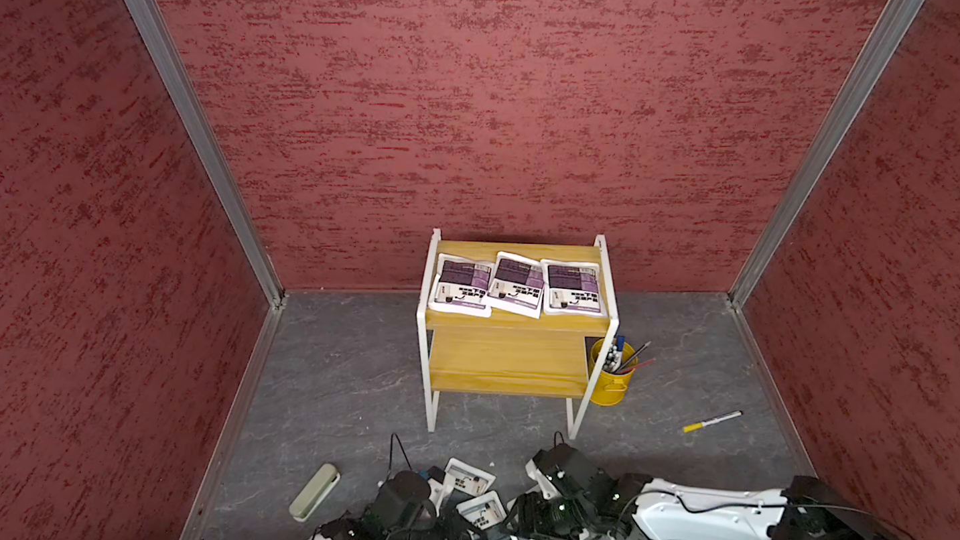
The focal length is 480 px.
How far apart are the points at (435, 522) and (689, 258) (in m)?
0.879
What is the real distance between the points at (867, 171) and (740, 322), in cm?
46.2
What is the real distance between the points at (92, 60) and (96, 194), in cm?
18.7
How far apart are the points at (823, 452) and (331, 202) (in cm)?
115.0
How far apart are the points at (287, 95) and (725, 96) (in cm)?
80.3
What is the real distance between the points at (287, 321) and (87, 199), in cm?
53.4
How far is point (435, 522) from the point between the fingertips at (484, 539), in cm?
11.2
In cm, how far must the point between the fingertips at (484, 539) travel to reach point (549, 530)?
12.3
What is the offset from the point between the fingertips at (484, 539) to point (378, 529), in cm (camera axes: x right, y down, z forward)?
-14.4, -7.4, -14.6
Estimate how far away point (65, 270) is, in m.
0.647
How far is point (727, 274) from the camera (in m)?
1.230
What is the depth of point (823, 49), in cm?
83.3
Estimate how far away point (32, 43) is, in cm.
59.9
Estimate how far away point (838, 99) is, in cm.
88.6
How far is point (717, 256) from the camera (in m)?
1.190
